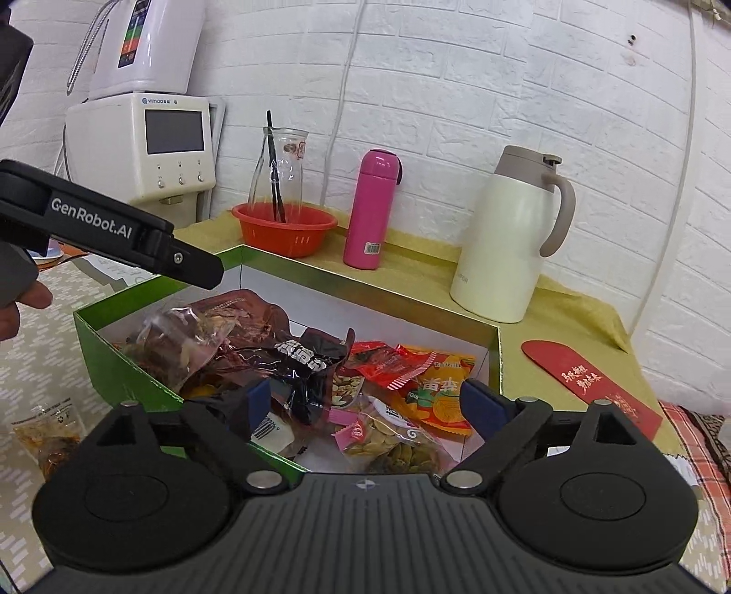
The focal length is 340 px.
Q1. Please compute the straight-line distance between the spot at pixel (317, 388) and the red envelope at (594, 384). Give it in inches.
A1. 14.4 in

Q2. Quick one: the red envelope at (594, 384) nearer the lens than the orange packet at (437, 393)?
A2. no

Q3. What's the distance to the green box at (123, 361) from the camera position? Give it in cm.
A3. 15.5 cm

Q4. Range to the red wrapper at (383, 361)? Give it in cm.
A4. 27.1 cm

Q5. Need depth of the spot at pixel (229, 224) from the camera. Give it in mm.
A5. 666 mm

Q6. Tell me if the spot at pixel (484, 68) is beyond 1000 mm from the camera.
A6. no

